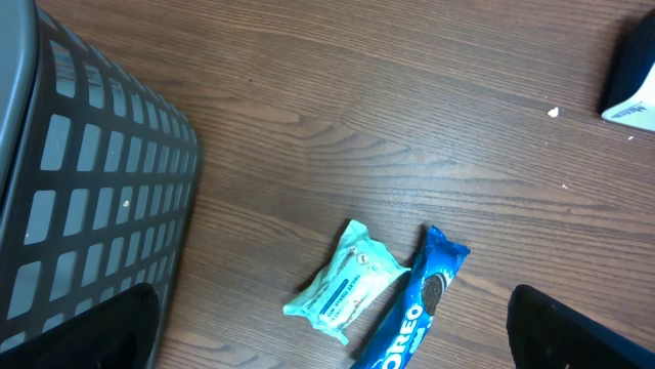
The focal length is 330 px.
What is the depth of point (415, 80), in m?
0.386
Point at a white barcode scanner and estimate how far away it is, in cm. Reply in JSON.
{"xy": [628, 98], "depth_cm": 32.4}
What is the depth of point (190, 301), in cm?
39.9
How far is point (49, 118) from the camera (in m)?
0.155
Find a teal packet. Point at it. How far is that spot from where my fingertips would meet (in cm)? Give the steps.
Where the fingertips would meet: pixel (326, 303), depth ~ 9.5 cm
Teal packet: pixel (362, 270), depth ~ 35.7 cm
Ahead = object depth - fingertip depth = 35.7 - 9.5 = 26.2 cm
Right of the fingertips ~ 3.7 cm
Down from the fingertips ~ 5.7 cm
Total distance = sqrt(ahead**2 + right**2 + down**2) = sqrt(26.2**2 + 3.7**2 + 5.7**2) = 27.1 cm
